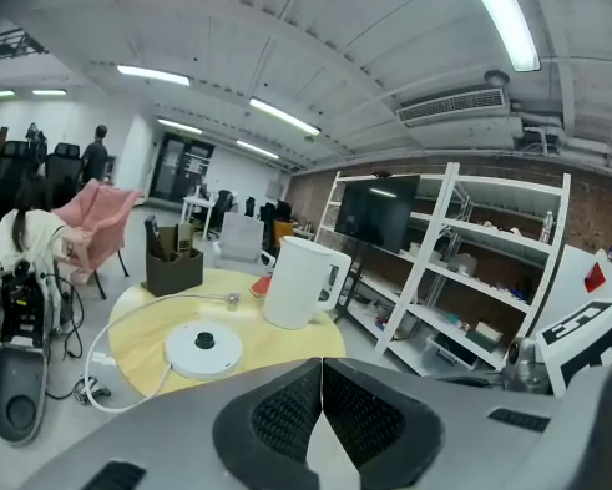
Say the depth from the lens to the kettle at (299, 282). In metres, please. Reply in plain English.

Seen from the camera, the kettle at (299, 282) lies at a depth of 0.45 m.

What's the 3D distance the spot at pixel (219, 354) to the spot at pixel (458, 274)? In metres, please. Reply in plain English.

From the spot at pixel (219, 354) to the spot at pixel (458, 274) it is 1.63 m.

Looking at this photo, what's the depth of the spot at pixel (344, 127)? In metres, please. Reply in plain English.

The picture puts the spot at pixel (344, 127) at a depth of 3.23 m.

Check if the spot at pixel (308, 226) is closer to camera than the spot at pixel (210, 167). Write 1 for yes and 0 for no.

1

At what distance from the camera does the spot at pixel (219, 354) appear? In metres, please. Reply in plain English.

The picture puts the spot at pixel (219, 354) at a depth of 0.29 m.

